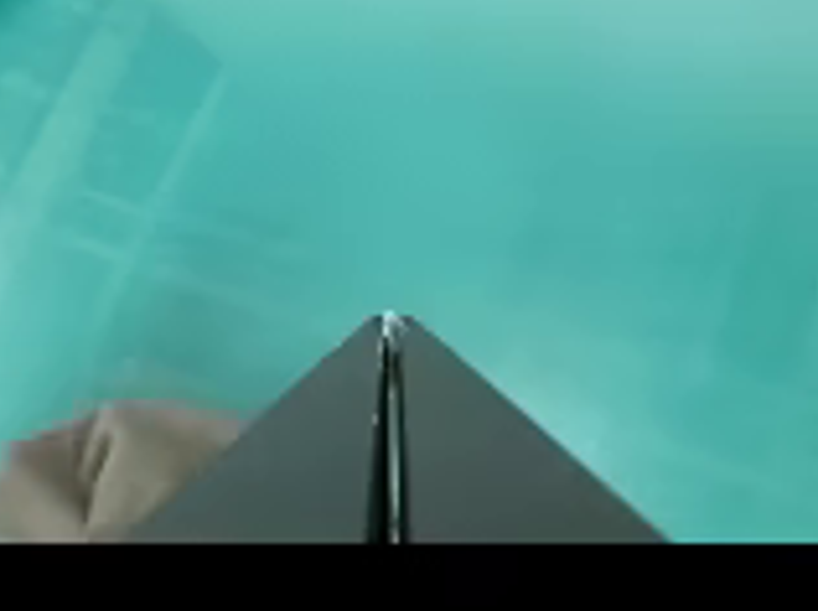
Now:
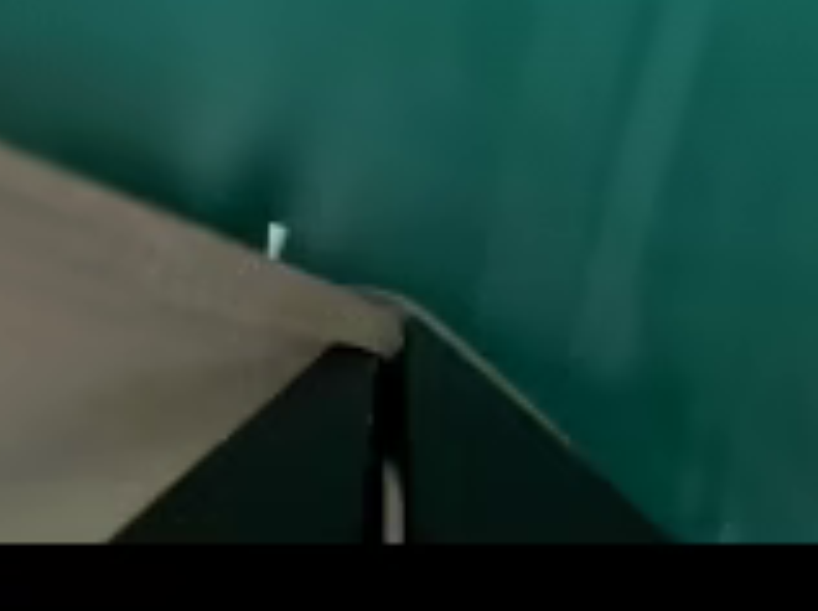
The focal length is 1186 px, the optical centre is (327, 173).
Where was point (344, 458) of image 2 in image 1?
on the gripper
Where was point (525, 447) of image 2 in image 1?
on the gripper
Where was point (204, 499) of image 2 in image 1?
on the gripper
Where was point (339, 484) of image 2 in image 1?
on the gripper
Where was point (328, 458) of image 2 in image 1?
on the gripper
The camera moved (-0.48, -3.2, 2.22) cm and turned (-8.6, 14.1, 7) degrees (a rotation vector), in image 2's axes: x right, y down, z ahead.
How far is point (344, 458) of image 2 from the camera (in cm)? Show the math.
Same point in image 1: it moves with the camera, so can't triangulate
Depth ≈ 12.1 cm
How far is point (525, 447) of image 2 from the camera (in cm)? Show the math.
Same point in image 1: it moves with the camera, so can't triangulate
Depth ≈ 12.2 cm
